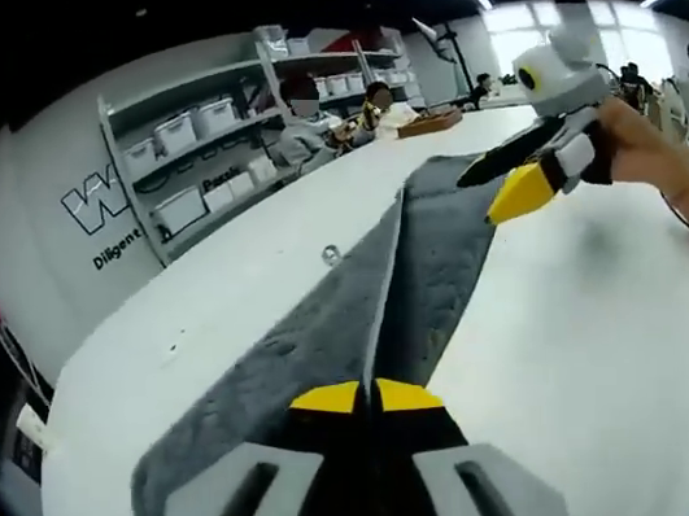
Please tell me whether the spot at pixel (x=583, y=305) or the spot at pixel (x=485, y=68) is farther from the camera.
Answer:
The spot at pixel (x=485, y=68) is more distant.
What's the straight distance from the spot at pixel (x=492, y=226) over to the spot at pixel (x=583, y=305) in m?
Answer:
Roughly 0.15 meters in a straight line.
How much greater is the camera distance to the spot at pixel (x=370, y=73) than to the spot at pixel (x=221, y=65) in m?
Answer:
The spot at pixel (x=370, y=73) is 0.81 meters farther back.
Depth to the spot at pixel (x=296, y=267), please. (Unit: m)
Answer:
The spot at pixel (x=296, y=267) sits about 0.37 meters away.
